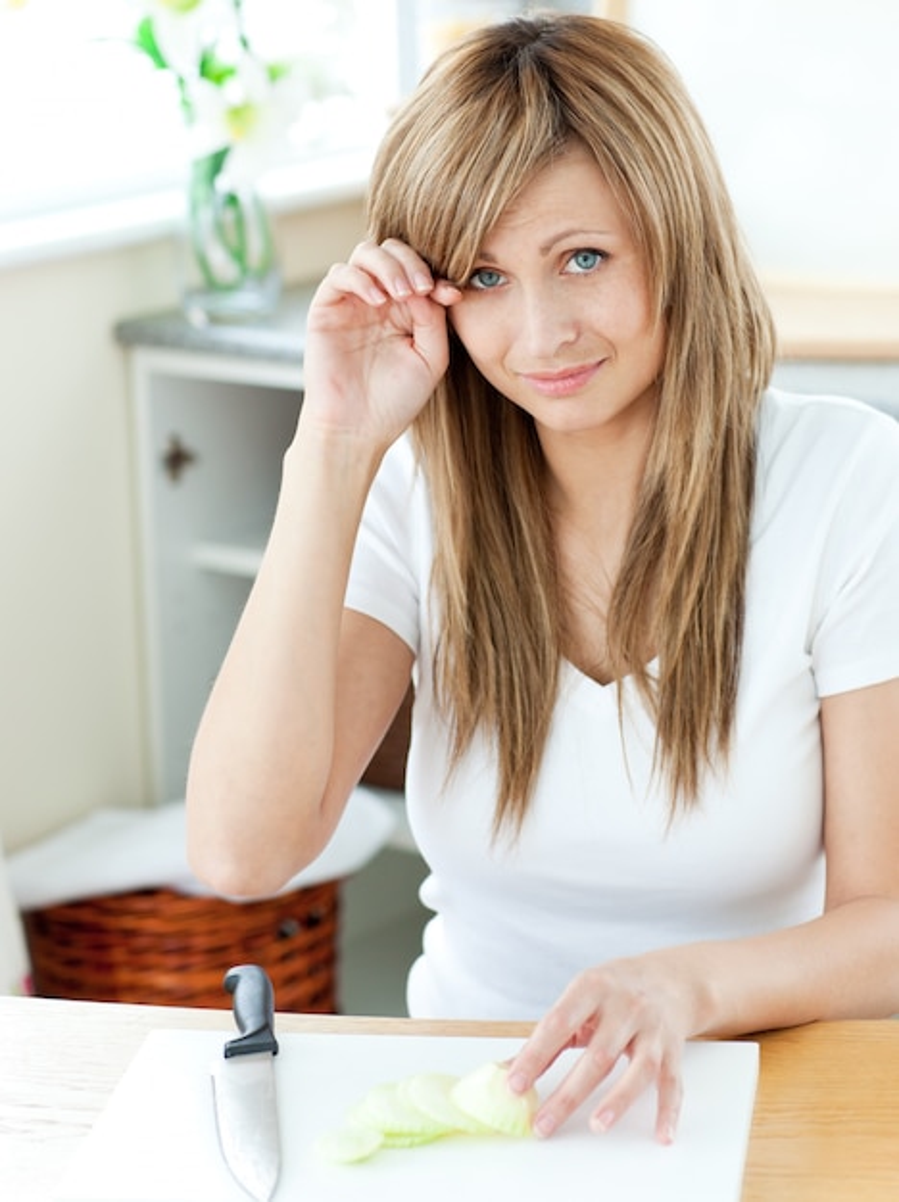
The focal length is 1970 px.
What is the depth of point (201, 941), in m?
2.324
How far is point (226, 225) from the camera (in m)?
2.471
